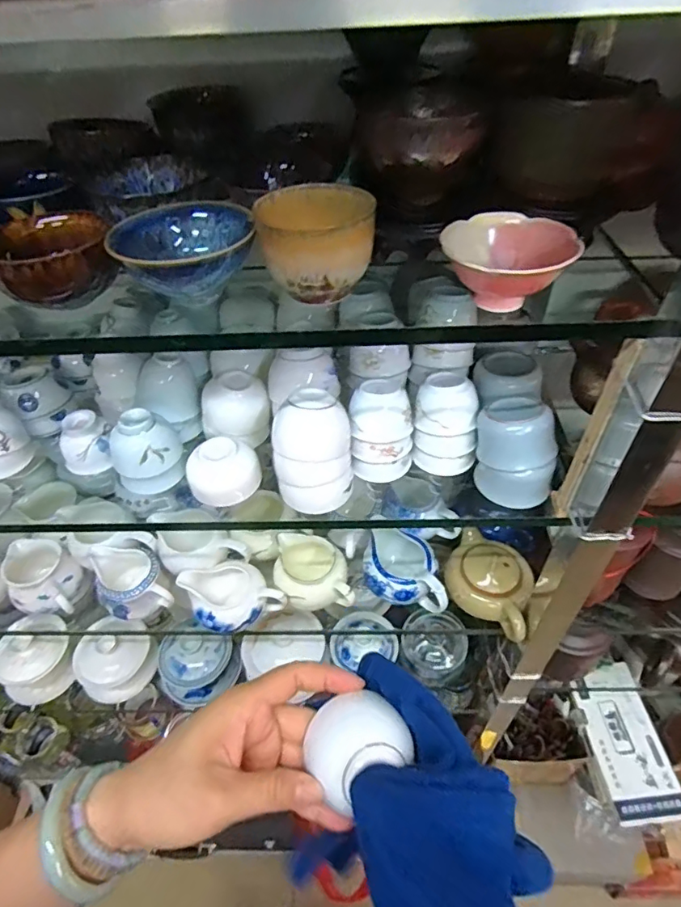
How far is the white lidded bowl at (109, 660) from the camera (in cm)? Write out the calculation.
Opposite edges: (110, 616), (110, 705)
Physical size ≈ 11.6 cm
Apparent size = 705 - 616 = 89 px
Focal length ≈ 510 px
Distance from the camera = focal length * physical size / apparent size = 510 * 11.6 / 89 = 66.5 cm
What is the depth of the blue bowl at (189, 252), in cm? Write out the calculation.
Opposite edges: (105, 245), (252, 245)
Physical size ≈ 9.2 cm
Apparent size = 252 - 105 = 147 px
Distance from the camera = focal length * physical size / apparent size = 510 * 9.2 / 147 = 31.9 cm
